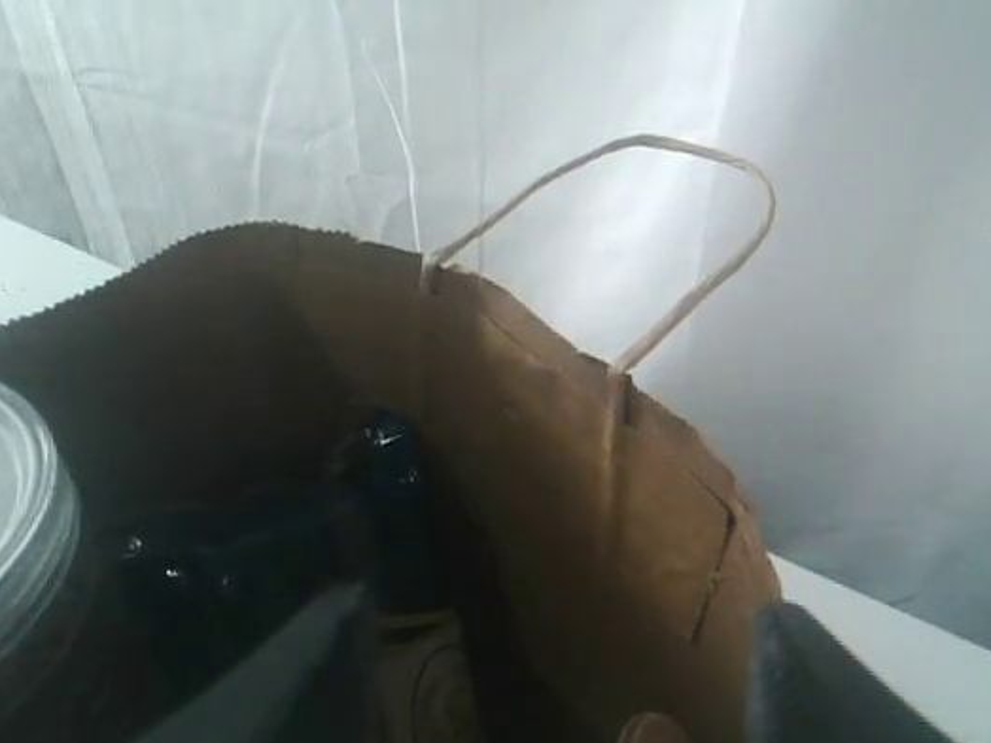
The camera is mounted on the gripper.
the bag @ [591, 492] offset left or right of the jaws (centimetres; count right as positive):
0.7
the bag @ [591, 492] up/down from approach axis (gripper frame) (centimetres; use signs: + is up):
-3.0
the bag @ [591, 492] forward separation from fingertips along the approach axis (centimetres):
11.6
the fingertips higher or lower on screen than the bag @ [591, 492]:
lower
